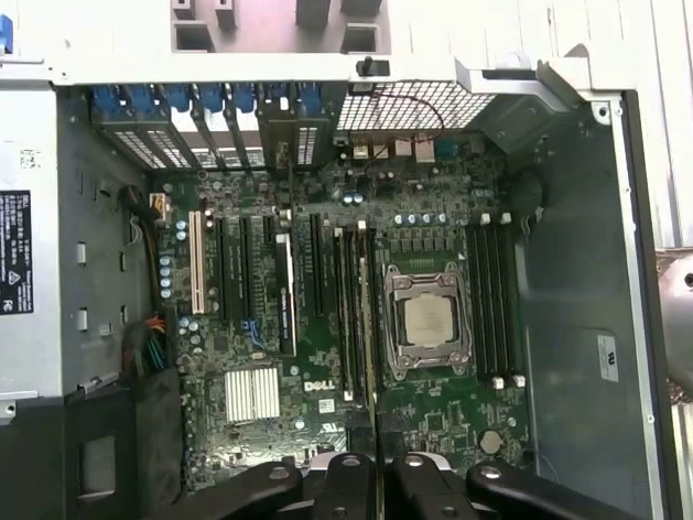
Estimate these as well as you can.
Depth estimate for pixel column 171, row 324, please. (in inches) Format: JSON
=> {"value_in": 14.0}
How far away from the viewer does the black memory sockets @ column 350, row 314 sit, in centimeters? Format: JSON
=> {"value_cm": 38.7}
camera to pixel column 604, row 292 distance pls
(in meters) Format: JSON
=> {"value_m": 0.300}
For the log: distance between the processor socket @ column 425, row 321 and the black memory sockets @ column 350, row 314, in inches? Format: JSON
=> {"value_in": 2.7}
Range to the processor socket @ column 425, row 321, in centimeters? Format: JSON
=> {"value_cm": 39.0}
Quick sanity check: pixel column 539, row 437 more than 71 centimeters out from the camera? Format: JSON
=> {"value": false}
